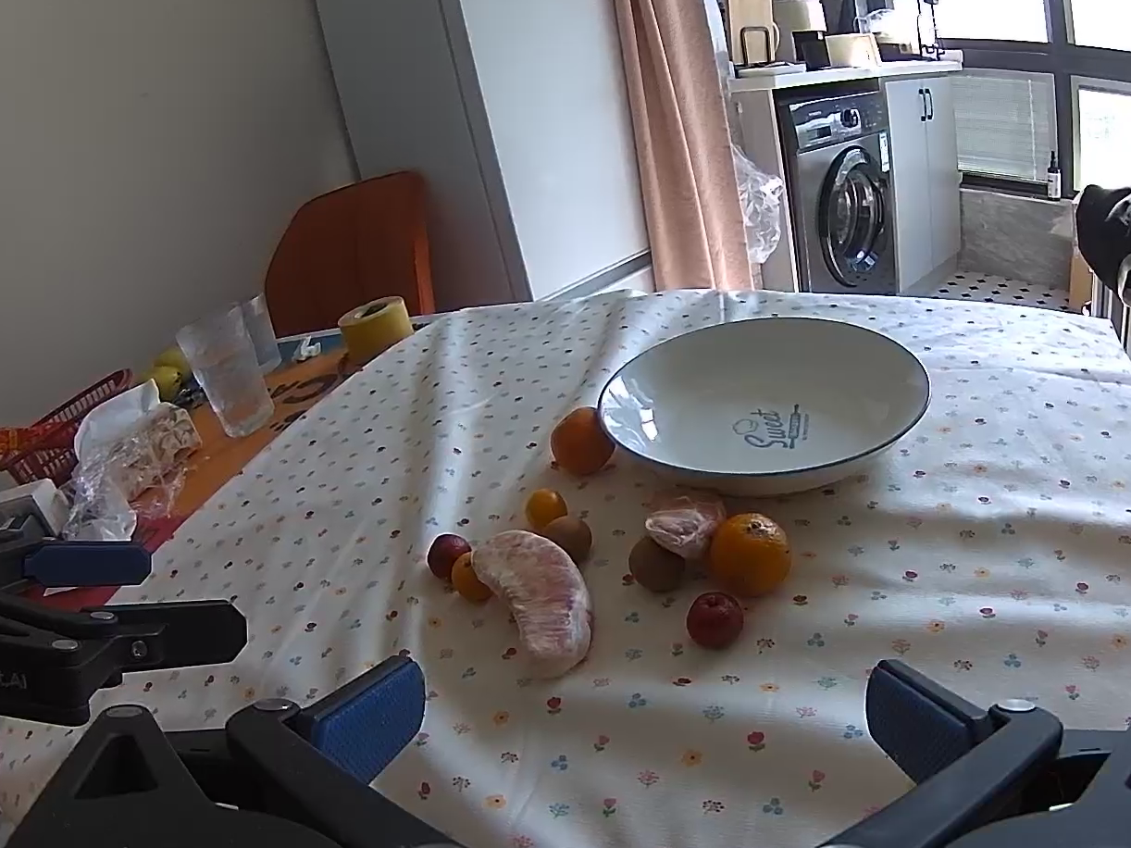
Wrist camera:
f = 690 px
If the small orange at (748, 551) were pushed to the left in the image, would it end up nearer the photo's centre?
(A) yes
(B) no
A
Looking through the camera, which side of the small orange at (748, 551) does the yellow tape roll sit on, right or left?
(A) right
(B) left
B
If only the right half of the picture were kept, would the yellow tape roll be cropped out?
(A) yes
(B) no
A
